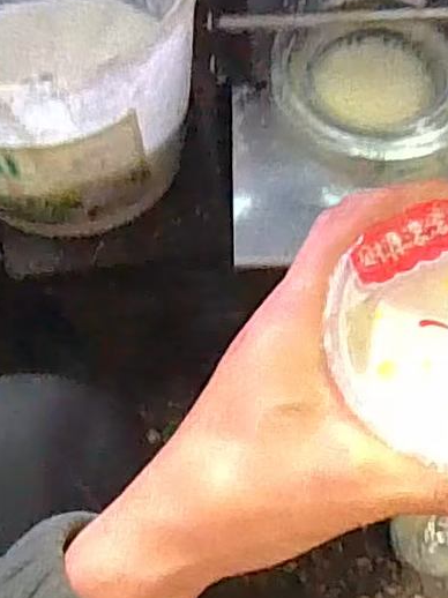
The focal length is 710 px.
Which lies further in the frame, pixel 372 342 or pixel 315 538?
pixel 372 342

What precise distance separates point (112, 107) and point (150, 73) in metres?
0.032

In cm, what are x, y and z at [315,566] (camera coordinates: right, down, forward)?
(11.0, 32.1, 82.8)

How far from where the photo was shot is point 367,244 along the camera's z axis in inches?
9.72

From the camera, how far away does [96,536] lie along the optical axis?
0.769ft

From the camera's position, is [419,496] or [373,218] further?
[373,218]

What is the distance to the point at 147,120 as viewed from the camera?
17.94 inches

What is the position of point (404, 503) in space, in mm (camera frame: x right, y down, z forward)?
(56, 64, 215)

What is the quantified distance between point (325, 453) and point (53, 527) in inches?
4.08

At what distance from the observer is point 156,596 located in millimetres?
222

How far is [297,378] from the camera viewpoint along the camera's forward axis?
0.230 meters

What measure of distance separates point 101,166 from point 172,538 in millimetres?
299

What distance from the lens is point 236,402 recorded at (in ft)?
0.757

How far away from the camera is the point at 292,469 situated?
0.215 metres

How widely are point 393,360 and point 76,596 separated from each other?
0.420 ft

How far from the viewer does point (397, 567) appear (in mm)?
835

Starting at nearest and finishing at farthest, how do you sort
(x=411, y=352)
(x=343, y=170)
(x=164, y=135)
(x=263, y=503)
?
(x=263, y=503), (x=411, y=352), (x=343, y=170), (x=164, y=135)

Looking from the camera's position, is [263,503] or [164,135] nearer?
[263,503]

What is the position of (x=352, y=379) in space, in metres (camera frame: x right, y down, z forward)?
(0.042, 0.027, 0.232)

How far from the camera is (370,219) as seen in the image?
251 mm

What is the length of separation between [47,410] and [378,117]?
268mm

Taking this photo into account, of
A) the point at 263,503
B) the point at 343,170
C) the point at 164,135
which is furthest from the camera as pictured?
the point at 164,135

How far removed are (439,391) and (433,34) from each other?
301 millimetres
